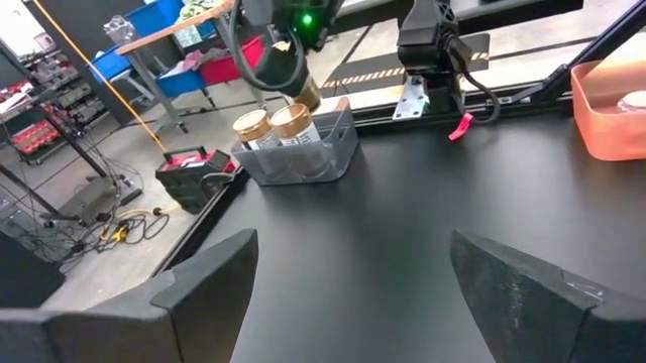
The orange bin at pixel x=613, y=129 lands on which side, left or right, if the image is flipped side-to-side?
left
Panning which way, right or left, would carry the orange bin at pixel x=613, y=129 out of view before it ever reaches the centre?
left
